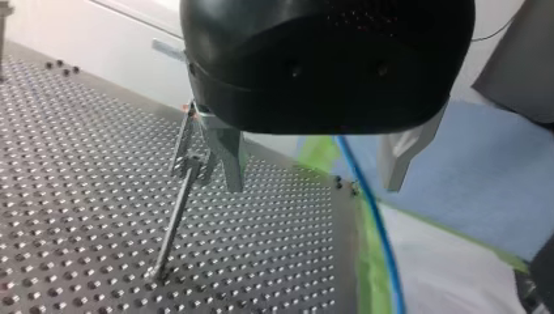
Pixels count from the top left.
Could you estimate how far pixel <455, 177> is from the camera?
about 0.926 meters
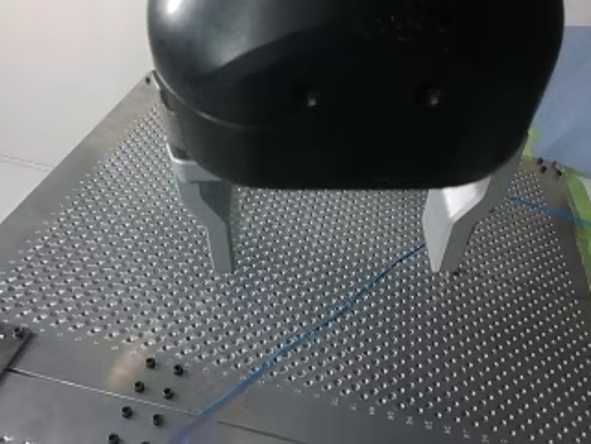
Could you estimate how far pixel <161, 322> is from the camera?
about 0.634 meters
